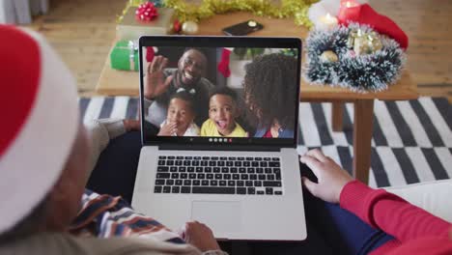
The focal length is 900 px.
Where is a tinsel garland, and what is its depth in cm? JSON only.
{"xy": [352, 63], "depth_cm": 233.2}
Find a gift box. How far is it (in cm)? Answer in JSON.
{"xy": [144, 27], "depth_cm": 245.6}
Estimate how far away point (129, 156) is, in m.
2.080
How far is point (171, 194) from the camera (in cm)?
197.8
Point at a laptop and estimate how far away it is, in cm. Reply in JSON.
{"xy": [210, 159], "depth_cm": 205.8}
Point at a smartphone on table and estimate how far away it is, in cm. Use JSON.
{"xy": [242, 28], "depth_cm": 260.7}
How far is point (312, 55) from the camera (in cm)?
238.2
